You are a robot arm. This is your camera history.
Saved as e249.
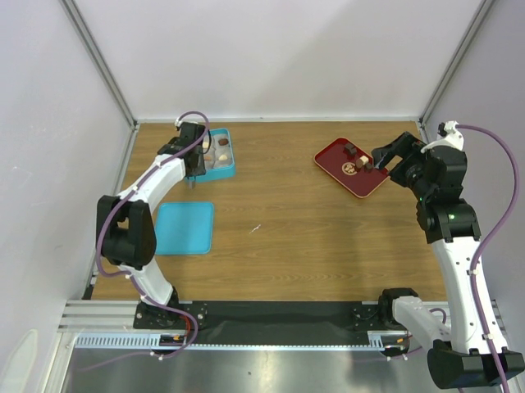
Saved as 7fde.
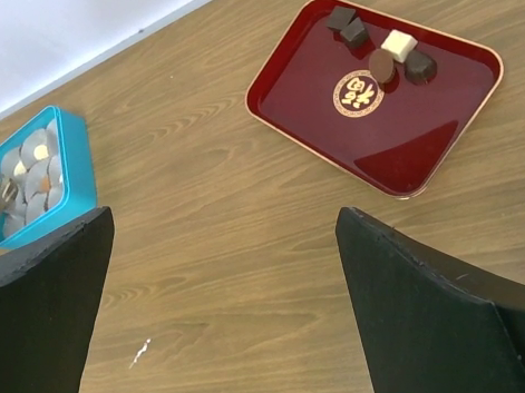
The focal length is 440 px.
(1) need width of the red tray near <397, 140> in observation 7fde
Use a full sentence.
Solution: The width across the red tray near <397, 140> in observation 7fde works out to 15.1 centimeters.
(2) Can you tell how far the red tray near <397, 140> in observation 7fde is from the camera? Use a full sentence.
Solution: The red tray near <397, 140> in observation 7fde sits 39.3 centimeters from the camera.
